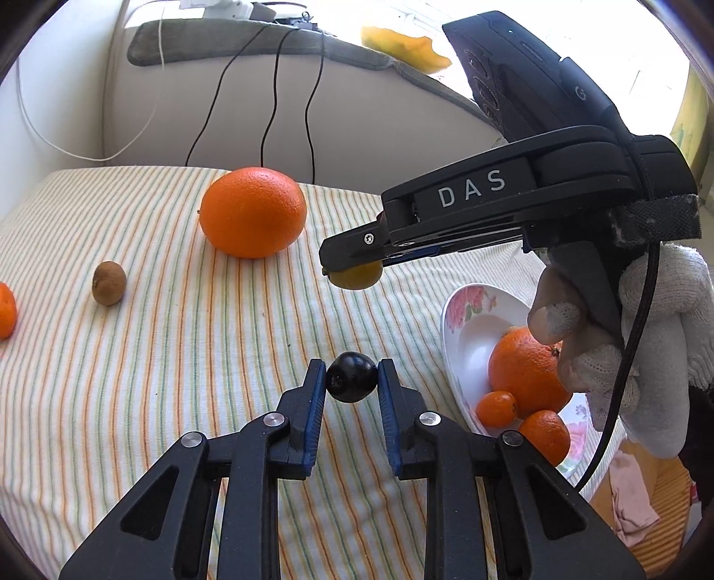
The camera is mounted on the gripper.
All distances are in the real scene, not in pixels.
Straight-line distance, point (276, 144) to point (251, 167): 0.270 metres.
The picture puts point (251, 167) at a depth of 0.161 metres.
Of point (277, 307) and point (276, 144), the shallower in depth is point (277, 307).
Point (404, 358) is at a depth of 0.180 metres.
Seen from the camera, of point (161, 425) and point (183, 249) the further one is point (183, 249).
